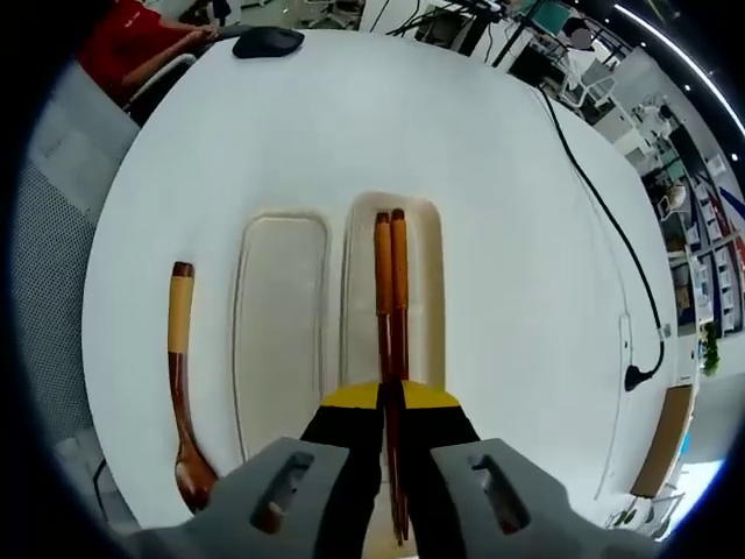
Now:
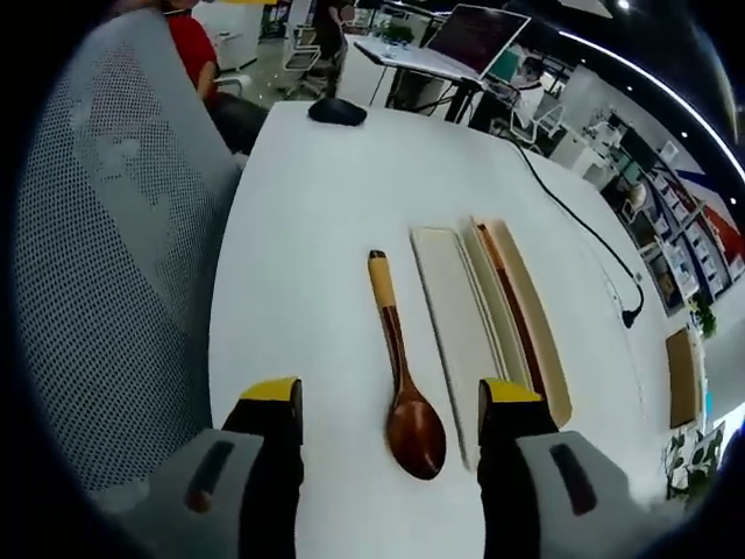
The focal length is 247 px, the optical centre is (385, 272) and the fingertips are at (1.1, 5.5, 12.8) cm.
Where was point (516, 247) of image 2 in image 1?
[442, 252]
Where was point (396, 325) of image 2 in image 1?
[178, 378]
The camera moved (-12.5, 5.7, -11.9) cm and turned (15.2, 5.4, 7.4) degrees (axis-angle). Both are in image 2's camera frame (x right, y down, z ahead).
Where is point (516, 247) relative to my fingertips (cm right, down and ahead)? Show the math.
In image 1: (442, 252)
Lens distortion: too large to triangulate
Depth by eye ~ 24.6 cm
Right of the camera ~ 14.6 cm
Down from the camera ~ -2.8 cm
From the fingertips = (right, down, depth) - fingertips = (14.6, -2.8, 24.6) - (1.1, 5.5, 12.8) = (13.5, -8.3, 11.8) cm
Would the fingertips close on that exact spot? no
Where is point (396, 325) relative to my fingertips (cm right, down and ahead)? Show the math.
In image 1: (178, 378)
Lens distortion: too large to triangulate
Depth by eye ~ 18.2 cm
Right of the camera = (x - centre x) * depth / focal length = (396 - 385) * 18.2 / 247 = 0.8 cm
Down from the camera = (y - centre y) * depth / focal length = (325 - 272) * 18.2 / 247 = 3.9 cm
From the fingertips = (right, down, depth) - fingertips = (0.8, 3.9, 18.2) - (1.1, 5.5, 12.8) = (-0.3, -1.6, 5.4) cm
Would the fingertips close on that exact spot? no
